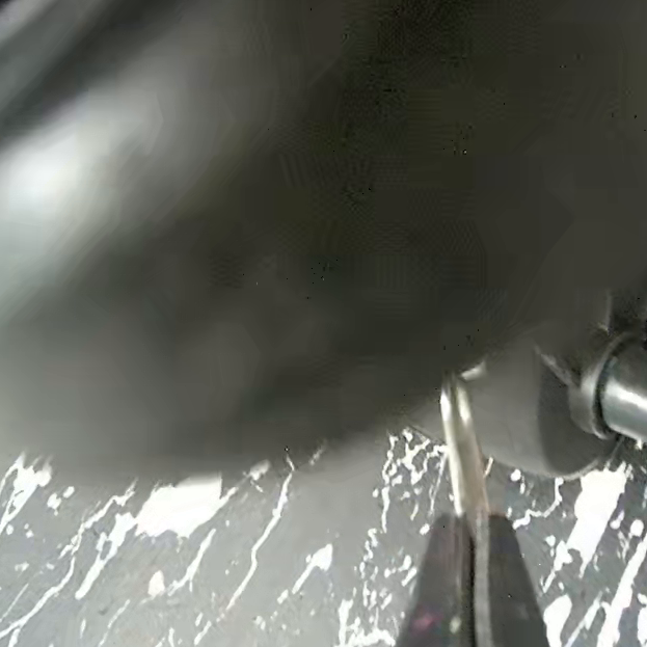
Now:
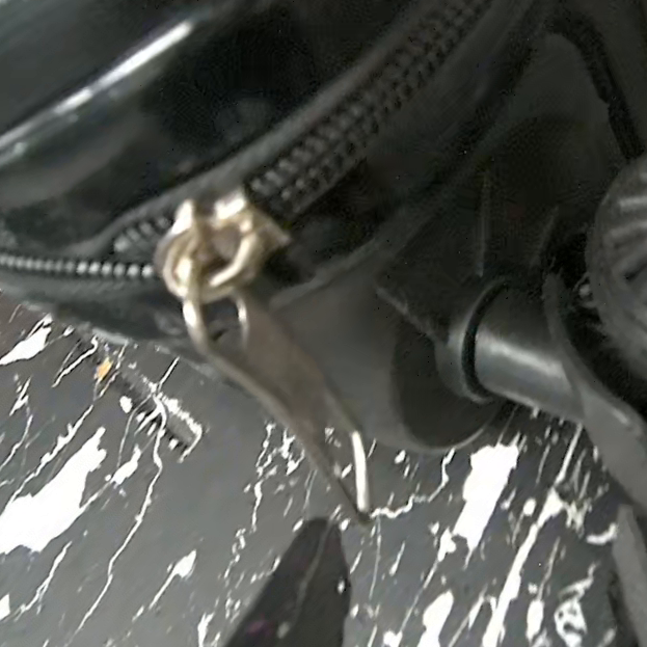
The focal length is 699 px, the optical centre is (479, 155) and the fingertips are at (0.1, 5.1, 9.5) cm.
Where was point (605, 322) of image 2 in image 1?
out of view
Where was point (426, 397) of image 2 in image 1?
[559, 432]
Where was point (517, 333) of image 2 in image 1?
[642, 384]
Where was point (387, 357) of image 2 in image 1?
[534, 399]
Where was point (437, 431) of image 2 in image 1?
[566, 460]
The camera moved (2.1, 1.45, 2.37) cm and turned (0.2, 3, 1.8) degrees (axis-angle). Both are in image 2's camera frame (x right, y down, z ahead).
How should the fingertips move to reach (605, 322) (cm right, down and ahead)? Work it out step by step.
In image 1: out of view, so can't triangulate
Depth by eye ≈ 10.7 cm
Right of the camera ≈ 1.9 cm
Down from the camera ≈ 2.4 cm
From the fingertips = (right, down, depth) − fingertips = (1.9, 2.4, 10.7) − (0.1, 5.1, 9.5) = (1.8, -2.7, 1.2) cm
Between the fingers? no
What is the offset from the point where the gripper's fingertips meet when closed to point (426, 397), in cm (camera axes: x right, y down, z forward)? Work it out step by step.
In image 1: (559, 432)
Lens distortion: small
With the camera's turn undone = (559, 432) rotated by (-0.2, -3, -1.8) degrees = (531, 431)
Parallax in x = 531 − 426 = 105 px
Pixels from centre = 531 − 479 = 52 px
Depth = (focal length × move right − pixels from centre × move ahead) / parallax = (699 × 2.1 − 52 × 2.37) / 105 = (1467.9 − 123.24) / 105 = 1344.66 / 105 = 12.8 cm
Right of the camera ≈ -1.0 cm
Down from the camera ≈ 4.2 cm
From the fingertips = (right, down, depth) − fingertips = (-1.0, 4.2, 12.8) − (0.1, 5.1, 9.5) = (-1.1, -0.9, 3.3) cm
Between the fingers? no
